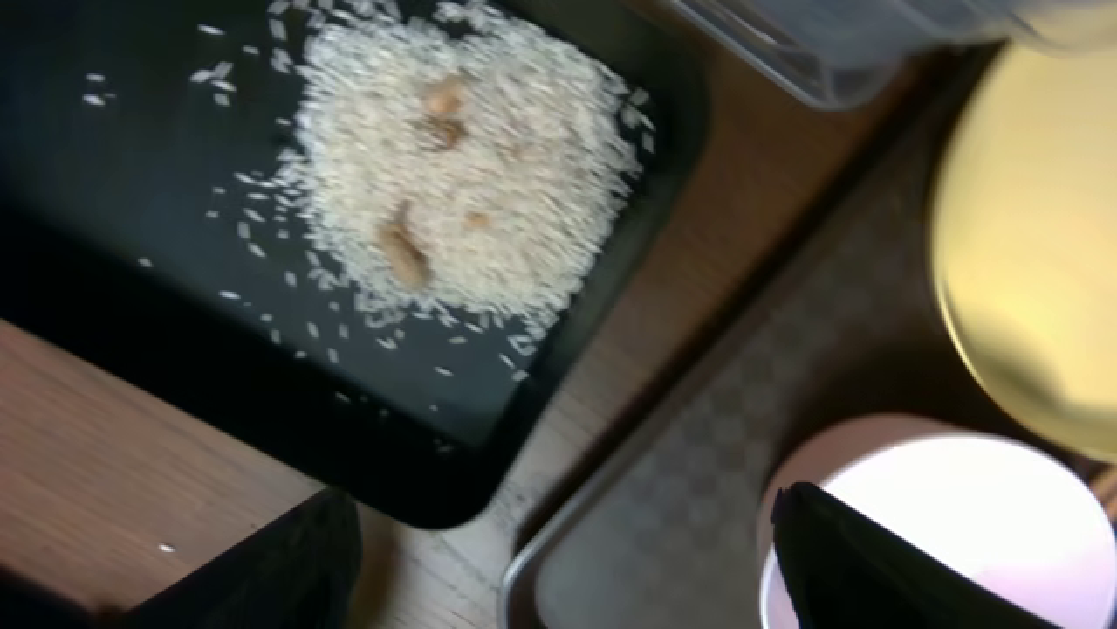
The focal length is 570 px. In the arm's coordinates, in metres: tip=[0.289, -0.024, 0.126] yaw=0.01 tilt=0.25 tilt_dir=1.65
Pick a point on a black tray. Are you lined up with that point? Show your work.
Black tray: pixel (110, 168)
Going straight down, the gripper lands at: (565, 329)
Gap right in the picture ~ -0.180 m
Gap up in the picture ~ 0.061 m
Picture right, in the arm's axes = (cos(yaw), sin(yaw)) = (cos(0.01), sin(0.01)) = (1.000, 0.010)
Picture up, in the arm's axes = (-sin(yaw), cos(yaw)) = (-0.010, 1.000)
Move = gap right * picture right + gap up * picture up = -0.180 * (1.000, 0.010) + 0.061 * (-0.010, 1.000) = (-0.181, 0.059) m
New position = tip + move = (0.289, -0.024) + (-0.181, 0.059) = (0.108, 0.035) m
Length of the move = sqrt((-0.181)**2 + 0.059**2) = 0.190 m
Lined up (within 0.02 m)? 0.190 >= 0.02, so no
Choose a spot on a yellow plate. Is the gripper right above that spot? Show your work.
Yellow plate: pixel (1025, 194)
Going straight down, the gripper lands at: (565, 329)
Gap right in the picture ~ 0.169 m
Gap up in the picture ~ 0.056 m
Picture right, in the arm's axes = (cos(yaw), sin(yaw)) = (cos(0.01), sin(0.01)) = (1.000, 0.010)
Picture up, in the arm's axes = (-sin(yaw), cos(yaw)) = (-0.010, 1.000)
Move = gap right * picture right + gap up * picture up = 0.169 * (1.000, 0.010) + 0.056 * (-0.010, 1.000) = (0.168, 0.058) m
New position = tip + move = (0.289, -0.024) + (0.168, 0.058) = (0.457, 0.034) m
Length of the move = sqrt(0.168**2 + 0.058**2) = 0.178 m
Lined up (within 0.02 m)? 0.178 >= 0.02, so no
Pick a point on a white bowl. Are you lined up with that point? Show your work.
White bowl: pixel (964, 490)
Going straight down, the gripper lands at: (565, 329)
Gap right in the picture ~ 0.147 m
Gap up in the picture ~ -0.050 m
Picture right, in the arm's axes = (cos(yaw), sin(yaw)) = (cos(0.01), sin(0.01)) = (1.000, 0.010)
Picture up, in the arm's axes = (-sin(yaw), cos(yaw)) = (-0.010, 1.000)
Move = gap right * picture right + gap up * picture up = 0.147 * (1.000, 0.010) + (-0.050) * (-0.010, 1.000) = (0.147, -0.049) m
New position = tip + move = (0.289, -0.024) + (0.147, -0.049) = (0.436, -0.073) m
Length of the move = sqrt(0.147**2 + (-0.049)**2) = 0.155 m
Lined up (within 0.02 m)? 0.155 >= 0.02, so no
